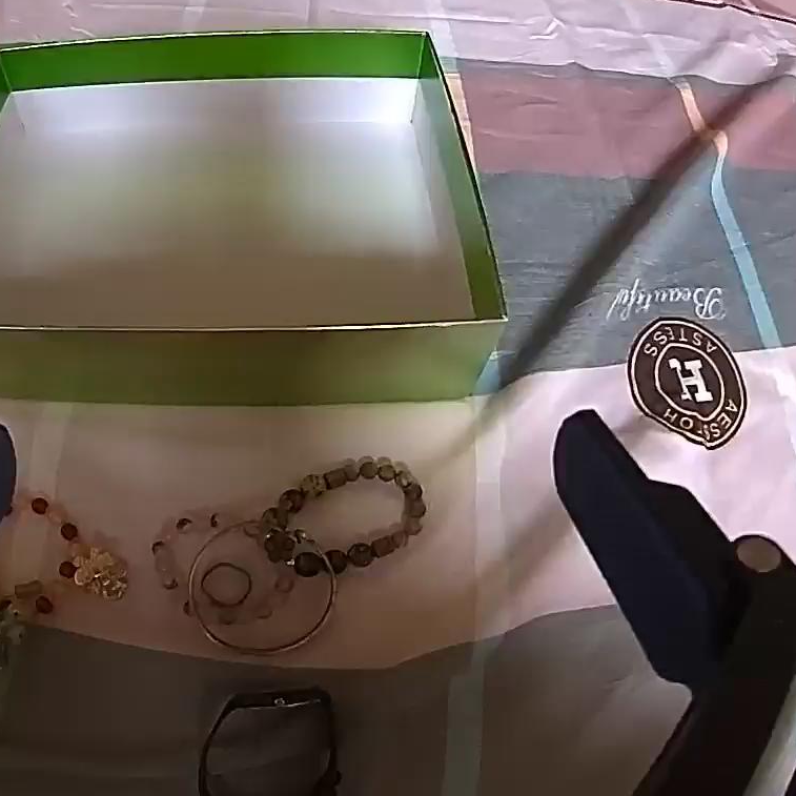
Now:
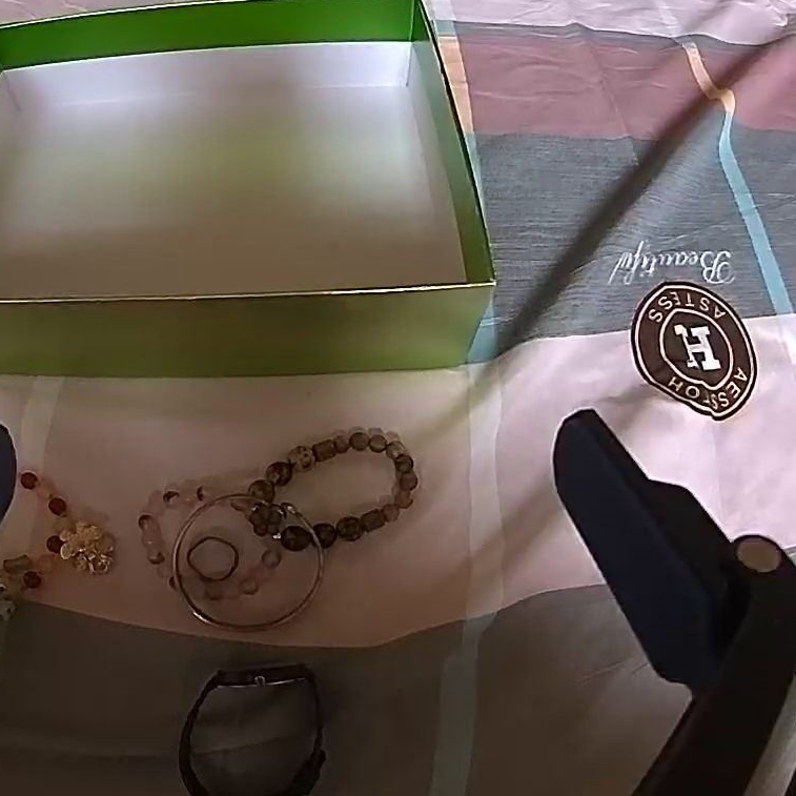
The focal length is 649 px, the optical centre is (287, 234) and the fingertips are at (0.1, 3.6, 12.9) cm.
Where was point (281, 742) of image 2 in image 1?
[294, 761]
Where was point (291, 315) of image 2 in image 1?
[302, 347]
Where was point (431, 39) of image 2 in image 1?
[440, 77]
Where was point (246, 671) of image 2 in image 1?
[263, 693]
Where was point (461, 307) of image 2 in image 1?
[468, 341]
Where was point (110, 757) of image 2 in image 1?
[126, 778]
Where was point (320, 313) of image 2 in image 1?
[330, 346]
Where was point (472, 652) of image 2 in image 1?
[479, 672]
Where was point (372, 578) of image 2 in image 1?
[383, 603]
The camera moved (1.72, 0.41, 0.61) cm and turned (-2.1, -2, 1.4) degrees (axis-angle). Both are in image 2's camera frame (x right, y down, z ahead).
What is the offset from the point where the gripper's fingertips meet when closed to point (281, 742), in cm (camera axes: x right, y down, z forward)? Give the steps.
Match in image 1: (294, 761)
Lens distortion: too large to triangulate
Estimated depth ≈ 19.5 cm
Right of the camera ≈ -0.2 cm
Down from the camera ≈ 19.8 cm
Offset = (right, down, depth) - fingertips = (-0.2, 19.8, 19.5) - (0.1, 3.6, 12.9) = (-0.3, 16.2, 6.6) cm
Between the fingers? no
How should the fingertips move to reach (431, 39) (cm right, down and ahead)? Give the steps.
Match in image 1: (440, 77)
Lens distortion: small
Corrected for the turn = (440, 77) rotated by (2.1, 2, -1.4) degrees = (461, 46)
Parallax in x = 461 - 431 = 30 px
Pixels from centre = 461 - 287 = 174 px
Depth = (focal length * move right - pixels from centre * move ahead) / parallax = (649 * 1.72 - 174 * 0.61) / 30 = (1116.28 - 106.14) / 30 = 1010.14 / 30 = 33.7 cm
Right of the camera ≈ 7.9 cm
Down from the camera ≈ -10.7 cm
Offset = (right, down, depth) - fingertips = (7.9, -10.7, 33.7) - (0.1, 3.6, 12.9) = (7.8, -14.3, 20.8) cm
Between the fingers? no
